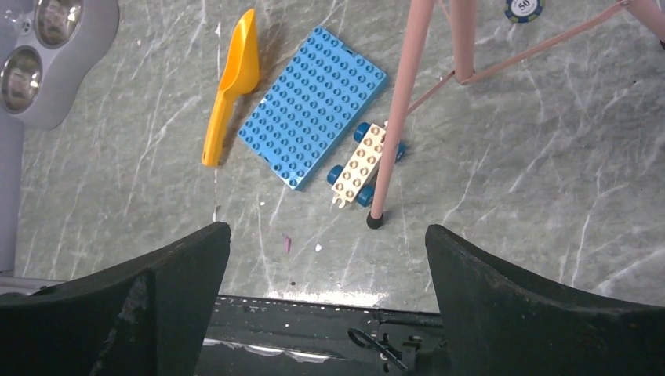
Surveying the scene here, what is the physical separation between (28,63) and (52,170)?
0.702ft

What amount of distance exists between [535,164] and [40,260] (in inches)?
34.22

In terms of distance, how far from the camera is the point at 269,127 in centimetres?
47.4

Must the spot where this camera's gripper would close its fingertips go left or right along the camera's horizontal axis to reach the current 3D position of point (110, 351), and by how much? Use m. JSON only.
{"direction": "left", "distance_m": 0.044}

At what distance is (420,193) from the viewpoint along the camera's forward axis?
414 millimetres

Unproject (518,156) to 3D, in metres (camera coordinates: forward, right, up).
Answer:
(0.379, 0.202, 0.034)

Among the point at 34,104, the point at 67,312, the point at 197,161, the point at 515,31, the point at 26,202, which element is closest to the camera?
the point at 67,312

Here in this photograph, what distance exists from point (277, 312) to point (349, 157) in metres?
0.234

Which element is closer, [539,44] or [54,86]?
[539,44]

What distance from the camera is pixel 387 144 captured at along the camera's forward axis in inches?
11.52

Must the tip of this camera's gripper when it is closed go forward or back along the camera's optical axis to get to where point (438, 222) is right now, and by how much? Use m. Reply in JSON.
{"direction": "forward", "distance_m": 0.255}

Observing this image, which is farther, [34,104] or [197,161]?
[34,104]

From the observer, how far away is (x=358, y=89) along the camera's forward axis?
0.433 meters

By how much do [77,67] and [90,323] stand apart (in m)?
0.777

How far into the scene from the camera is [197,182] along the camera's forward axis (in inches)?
21.13

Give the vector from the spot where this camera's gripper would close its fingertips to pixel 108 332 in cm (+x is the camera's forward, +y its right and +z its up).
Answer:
(-7.7, -4.4, -1.3)

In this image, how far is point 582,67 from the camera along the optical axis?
36.4cm

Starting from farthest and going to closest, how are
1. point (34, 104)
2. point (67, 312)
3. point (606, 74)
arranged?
point (34, 104)
point (606, 74)
point (67, 312)

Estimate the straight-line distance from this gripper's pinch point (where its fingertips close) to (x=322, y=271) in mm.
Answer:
316

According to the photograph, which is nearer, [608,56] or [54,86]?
[608,56]

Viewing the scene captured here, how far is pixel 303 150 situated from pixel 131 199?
0.347m

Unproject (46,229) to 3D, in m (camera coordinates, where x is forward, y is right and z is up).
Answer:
(0.660, -0.573, -0.085)

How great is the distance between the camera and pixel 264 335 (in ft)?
1.542

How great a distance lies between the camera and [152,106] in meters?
0.584

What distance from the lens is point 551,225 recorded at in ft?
1.191

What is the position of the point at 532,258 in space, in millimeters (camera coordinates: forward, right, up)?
(367, 210, -78)

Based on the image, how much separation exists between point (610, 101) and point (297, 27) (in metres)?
0.399
